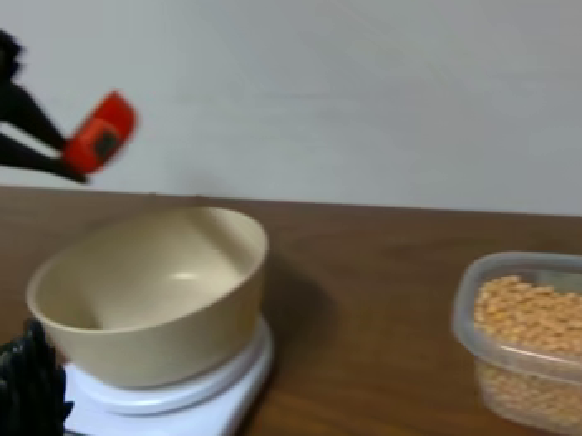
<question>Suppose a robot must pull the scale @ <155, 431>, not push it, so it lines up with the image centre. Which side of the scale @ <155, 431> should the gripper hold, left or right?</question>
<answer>right</answer>
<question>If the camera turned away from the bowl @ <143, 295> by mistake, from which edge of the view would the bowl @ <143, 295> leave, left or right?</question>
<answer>left</answer>
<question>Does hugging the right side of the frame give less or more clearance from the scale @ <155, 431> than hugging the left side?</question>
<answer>more</answer>
